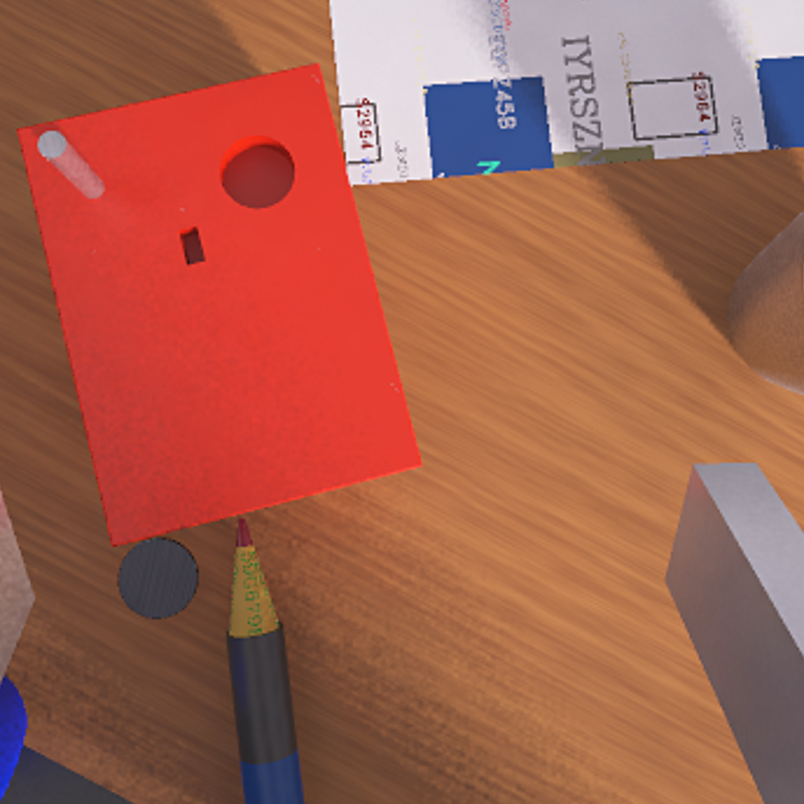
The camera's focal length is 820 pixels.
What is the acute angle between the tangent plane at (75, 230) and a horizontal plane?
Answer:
Approx. 0 degrees.
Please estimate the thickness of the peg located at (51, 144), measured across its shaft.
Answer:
Approx. 0.2 inches.
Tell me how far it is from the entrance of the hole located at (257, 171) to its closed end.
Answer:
Approx. 0.3 inches.
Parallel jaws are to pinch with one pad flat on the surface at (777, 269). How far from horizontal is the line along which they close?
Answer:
Approx. 11 degrees.
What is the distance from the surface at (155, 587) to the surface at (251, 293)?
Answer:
Approx. 3.9 inches.
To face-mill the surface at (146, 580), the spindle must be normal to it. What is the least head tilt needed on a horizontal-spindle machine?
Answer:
Approx. 90 degrees.
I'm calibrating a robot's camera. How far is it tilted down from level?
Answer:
Approx. 84 degrees.
